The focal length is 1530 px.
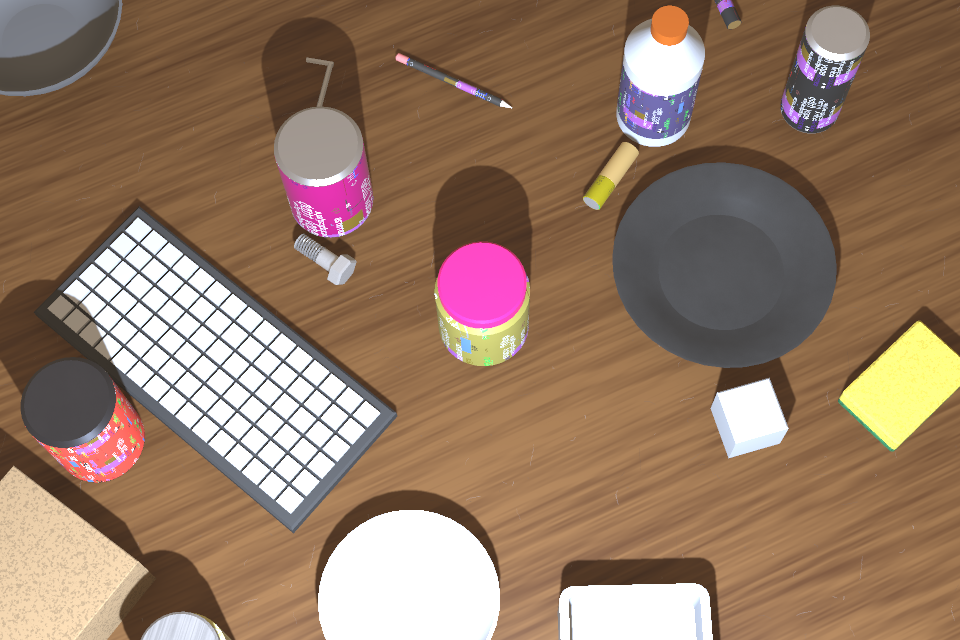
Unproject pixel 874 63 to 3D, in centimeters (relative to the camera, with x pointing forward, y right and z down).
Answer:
(140.1, 36.2, -23.5)

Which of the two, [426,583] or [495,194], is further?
[495,194]

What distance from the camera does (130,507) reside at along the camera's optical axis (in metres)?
1.263

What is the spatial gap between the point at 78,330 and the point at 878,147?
0.722m

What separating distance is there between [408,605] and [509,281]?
272 mm

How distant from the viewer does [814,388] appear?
128.9 cm

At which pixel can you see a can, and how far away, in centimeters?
[824,68], 127.0 centimeters

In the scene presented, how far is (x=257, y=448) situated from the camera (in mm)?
1261

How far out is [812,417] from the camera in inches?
50.41

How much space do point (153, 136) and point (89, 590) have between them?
1.416 ft

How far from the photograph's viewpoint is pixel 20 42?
4.660 ft

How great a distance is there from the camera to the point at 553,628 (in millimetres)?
1221

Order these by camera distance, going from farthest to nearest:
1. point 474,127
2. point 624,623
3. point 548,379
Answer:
point 474,127 > point 548,379 > point 624,623

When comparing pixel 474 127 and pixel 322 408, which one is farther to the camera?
pixel 474 127

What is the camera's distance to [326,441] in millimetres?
1266

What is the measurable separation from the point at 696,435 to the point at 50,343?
0.558m

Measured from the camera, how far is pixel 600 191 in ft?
4.394

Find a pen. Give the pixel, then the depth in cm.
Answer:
(451, 80), 139.5 cm

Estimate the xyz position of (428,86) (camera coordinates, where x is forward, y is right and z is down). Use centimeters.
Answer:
(140.1, -4.7, -21.4)
